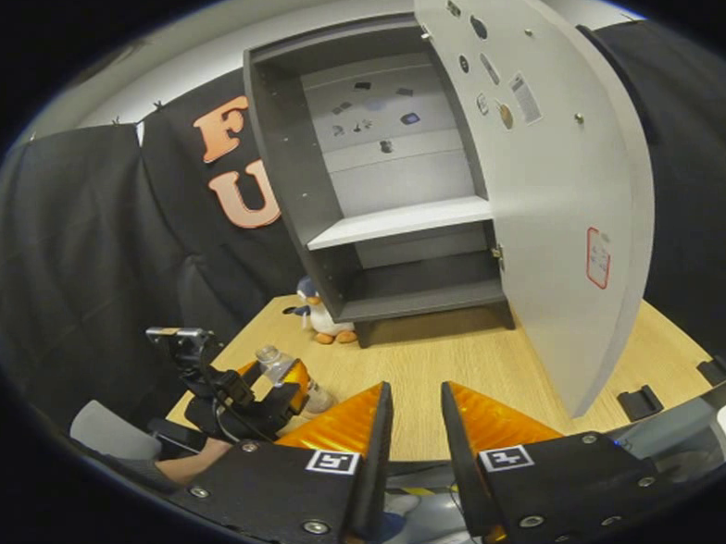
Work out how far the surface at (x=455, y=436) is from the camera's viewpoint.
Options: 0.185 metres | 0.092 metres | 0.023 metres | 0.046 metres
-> 0.092 metres
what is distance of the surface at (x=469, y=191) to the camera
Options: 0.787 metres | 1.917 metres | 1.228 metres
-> 0.787 metres
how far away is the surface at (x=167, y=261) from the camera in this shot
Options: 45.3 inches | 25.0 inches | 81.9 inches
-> 45.3 inches
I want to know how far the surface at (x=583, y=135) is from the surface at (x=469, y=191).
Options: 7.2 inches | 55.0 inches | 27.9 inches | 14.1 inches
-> 27.9 inches
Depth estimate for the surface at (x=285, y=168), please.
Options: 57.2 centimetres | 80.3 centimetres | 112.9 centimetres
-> 57.2 centimetres
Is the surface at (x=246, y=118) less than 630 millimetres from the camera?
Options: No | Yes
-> No
